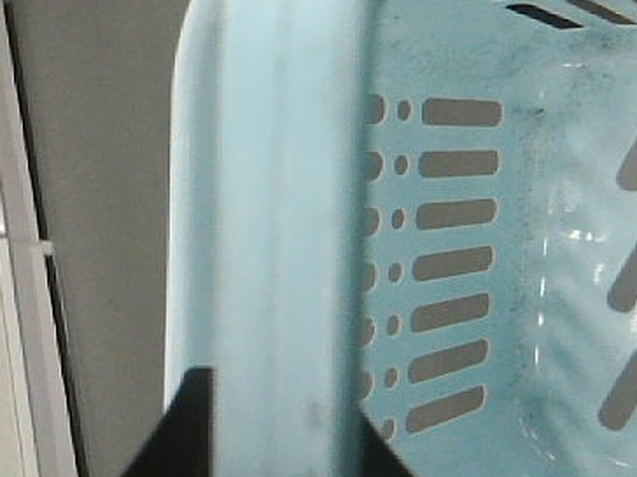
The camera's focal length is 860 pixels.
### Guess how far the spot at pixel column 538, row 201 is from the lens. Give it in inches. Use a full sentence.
The estimated depth of the spot at pixel column 538, row 201 from the camera is 12.8 in.

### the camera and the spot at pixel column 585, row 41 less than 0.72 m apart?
Yes

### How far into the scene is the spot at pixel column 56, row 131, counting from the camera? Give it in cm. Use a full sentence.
The spot at pixel column 56, row 131 lies at roughly 209.5 cm from the camera.

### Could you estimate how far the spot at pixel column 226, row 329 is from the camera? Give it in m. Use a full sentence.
The distance from the camera to the spot at pixel column 226, row 329 is 0.086 m.

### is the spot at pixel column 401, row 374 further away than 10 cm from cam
Yes

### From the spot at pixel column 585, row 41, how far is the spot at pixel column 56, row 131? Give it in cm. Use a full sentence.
As the crow flies, the spot at pixel column 585, row 41 to the spot at pixel column 56, row 131 is 195.8 cm.

